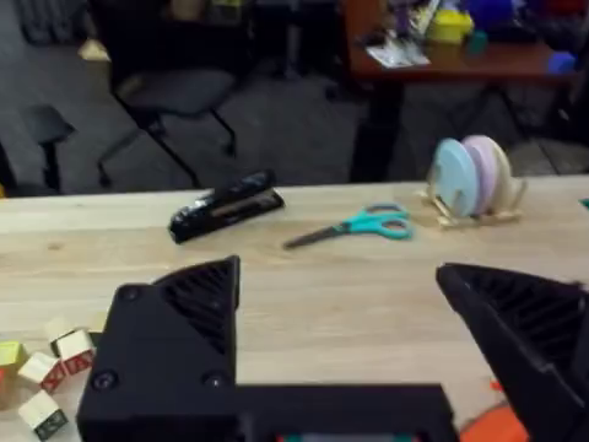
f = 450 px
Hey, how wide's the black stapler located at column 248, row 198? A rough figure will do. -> Approx. 6cm
